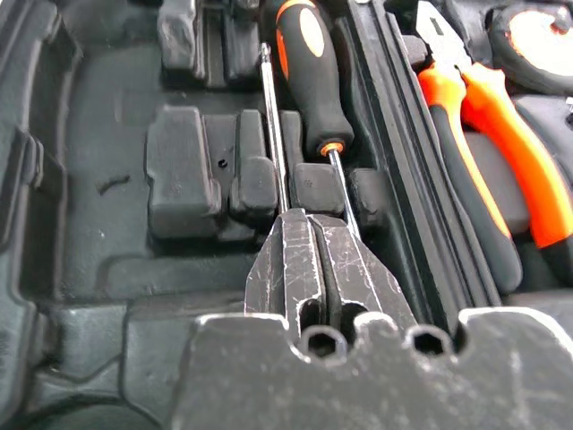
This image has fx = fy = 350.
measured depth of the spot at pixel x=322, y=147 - 0.136 meters.
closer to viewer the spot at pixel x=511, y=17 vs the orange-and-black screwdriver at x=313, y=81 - The orange-and-black screwdriver at x=313, y=81.
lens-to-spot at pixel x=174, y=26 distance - 0.147 meters.
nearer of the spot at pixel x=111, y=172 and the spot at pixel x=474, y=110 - The spot at pixel x=111, y=172.
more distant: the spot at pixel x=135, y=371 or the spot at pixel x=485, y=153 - The spot at pixel x=485, y=153.
